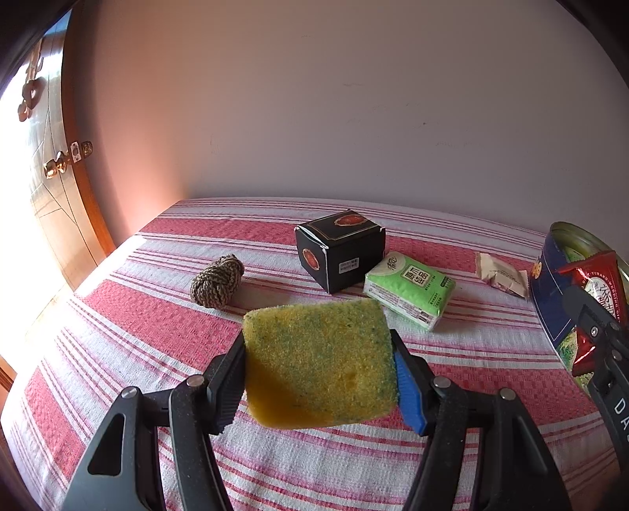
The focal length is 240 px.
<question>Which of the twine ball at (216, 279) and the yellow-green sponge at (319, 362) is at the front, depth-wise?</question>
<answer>The yellow-green sponge</answer>
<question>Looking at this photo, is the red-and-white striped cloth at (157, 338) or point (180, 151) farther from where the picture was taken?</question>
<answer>Point (180, 151)</answer>
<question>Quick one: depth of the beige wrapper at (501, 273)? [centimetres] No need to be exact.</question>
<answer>19 cm</answer>
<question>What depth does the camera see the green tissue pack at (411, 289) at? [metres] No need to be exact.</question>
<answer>0.17 m</answer>
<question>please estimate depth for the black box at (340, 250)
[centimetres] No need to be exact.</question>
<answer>19 cm</answer>
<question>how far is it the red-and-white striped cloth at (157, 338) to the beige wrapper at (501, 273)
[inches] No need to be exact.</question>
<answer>13 in</answer>
